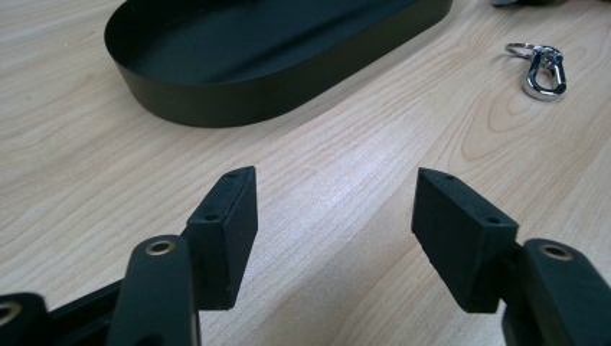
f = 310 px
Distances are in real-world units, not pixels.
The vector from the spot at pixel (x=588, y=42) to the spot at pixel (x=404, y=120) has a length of 16.7 cm.
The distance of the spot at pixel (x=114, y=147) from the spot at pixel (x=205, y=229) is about 14.0 cm.
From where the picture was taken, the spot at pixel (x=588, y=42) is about 22.7 cm away.
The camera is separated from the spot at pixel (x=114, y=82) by 21.4 cm.
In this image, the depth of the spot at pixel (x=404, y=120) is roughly 18.4 cm.
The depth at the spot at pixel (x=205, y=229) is 7.0 cm.
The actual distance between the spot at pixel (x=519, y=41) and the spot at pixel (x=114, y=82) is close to 29.4 cm.
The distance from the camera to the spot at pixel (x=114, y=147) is 17.7 cm.
